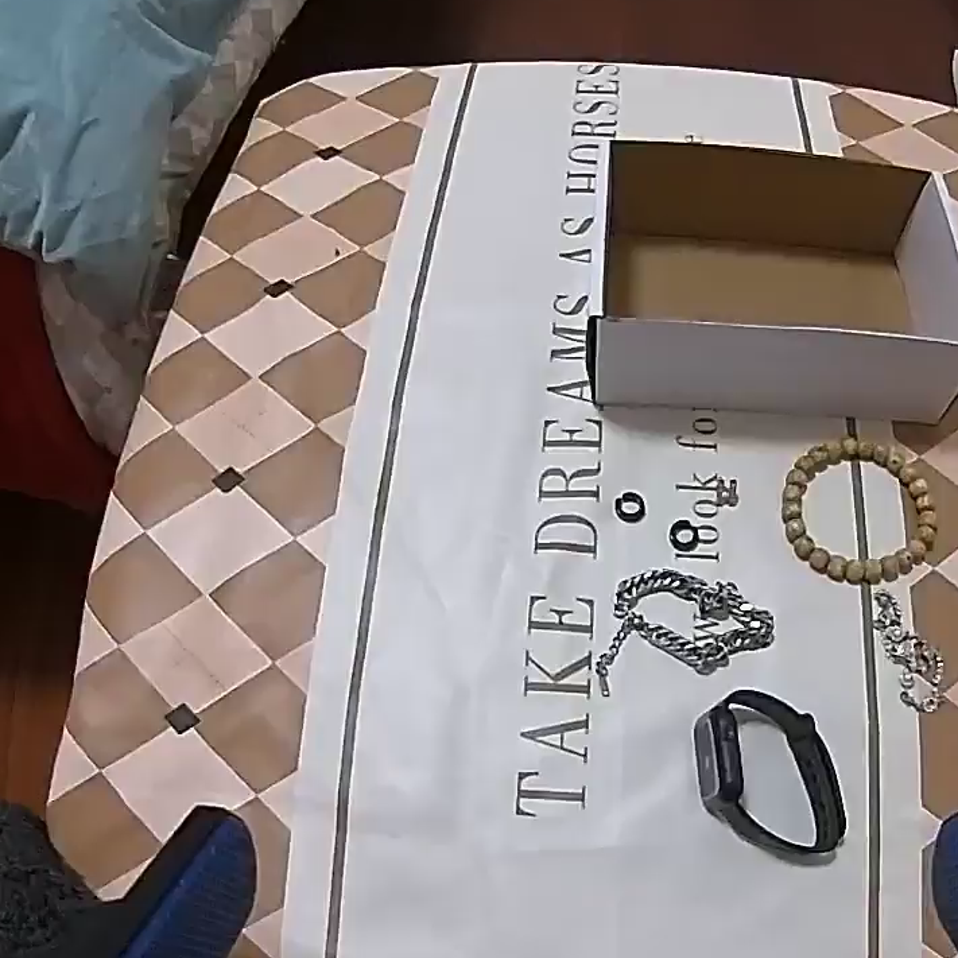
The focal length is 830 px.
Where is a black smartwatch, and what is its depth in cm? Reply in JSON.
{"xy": [720, 765], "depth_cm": 31.7}
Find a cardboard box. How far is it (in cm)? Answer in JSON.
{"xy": [757, 279], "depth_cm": 42.4}
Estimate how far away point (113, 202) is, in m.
0.405
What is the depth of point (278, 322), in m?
0.416
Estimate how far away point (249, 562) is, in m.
0.367
